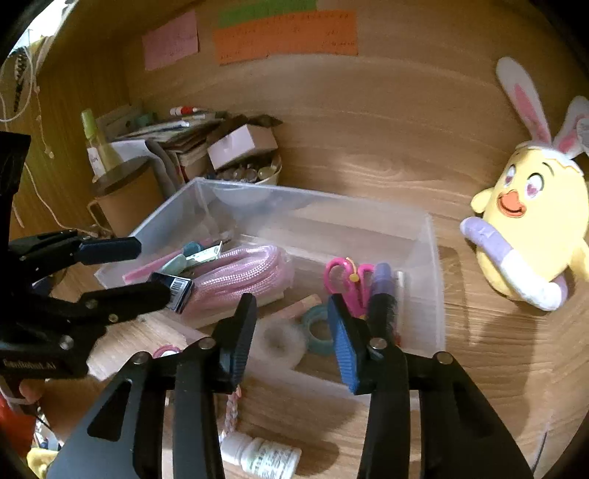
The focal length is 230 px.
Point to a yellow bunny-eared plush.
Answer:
(526, 235)

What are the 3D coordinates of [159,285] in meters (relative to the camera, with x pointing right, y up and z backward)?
(-0.073, -0.023, -0.111)

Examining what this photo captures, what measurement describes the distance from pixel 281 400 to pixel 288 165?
0.308 metres

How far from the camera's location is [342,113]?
25.6 cm

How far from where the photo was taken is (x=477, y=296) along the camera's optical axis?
0.187m

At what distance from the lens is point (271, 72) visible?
9.62 inches

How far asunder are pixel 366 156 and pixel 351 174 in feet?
0.121

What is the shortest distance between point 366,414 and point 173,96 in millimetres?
514

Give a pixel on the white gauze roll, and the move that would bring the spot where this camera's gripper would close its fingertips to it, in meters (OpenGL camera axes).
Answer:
(278, 345), offset (-0.010, -0.043, -0.040)

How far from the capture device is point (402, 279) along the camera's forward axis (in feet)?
0.657

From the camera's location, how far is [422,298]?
14.5cm

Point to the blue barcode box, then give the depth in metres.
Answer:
(176,287), 0.154 metres

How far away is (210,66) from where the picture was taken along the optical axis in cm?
25.9

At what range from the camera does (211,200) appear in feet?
0.849

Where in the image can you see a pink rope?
[243, 269]

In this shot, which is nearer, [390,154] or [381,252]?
[381,252]

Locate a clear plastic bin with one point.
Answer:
(431, 258)

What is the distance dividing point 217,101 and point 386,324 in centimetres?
37.4

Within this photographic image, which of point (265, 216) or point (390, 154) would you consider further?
point (390, 154)

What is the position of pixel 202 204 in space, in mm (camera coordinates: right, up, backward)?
(-108, 50, -266)

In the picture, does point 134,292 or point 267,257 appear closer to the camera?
point 134,292

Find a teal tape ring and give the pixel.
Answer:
(318, 331)

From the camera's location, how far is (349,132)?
27.0 centimetres
